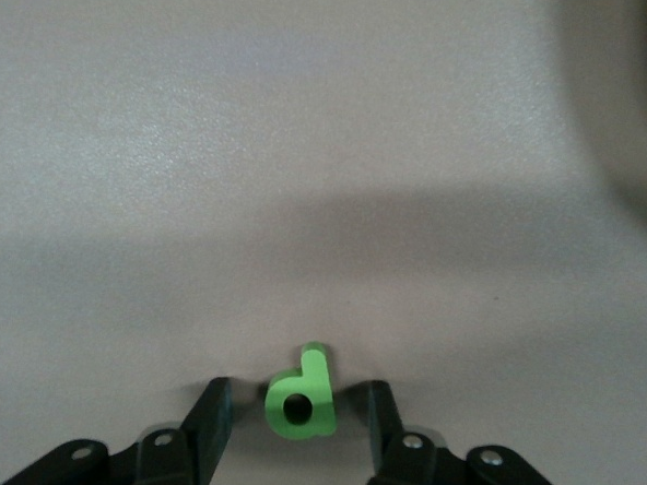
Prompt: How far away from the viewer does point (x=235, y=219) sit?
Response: About 14.5 centimeters

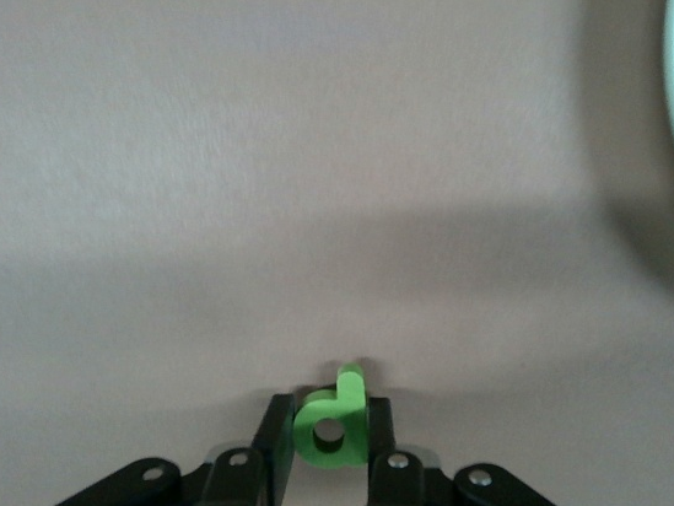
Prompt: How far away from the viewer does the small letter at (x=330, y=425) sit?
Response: About 16.0 centimeters

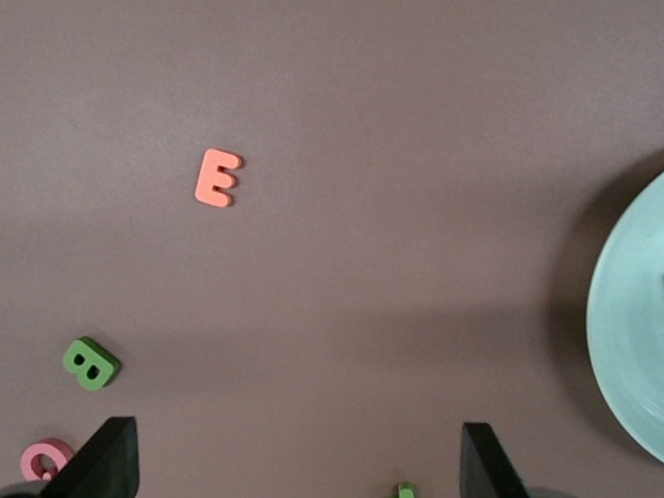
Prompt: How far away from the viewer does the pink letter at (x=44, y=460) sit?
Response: About 36.5 centimeters

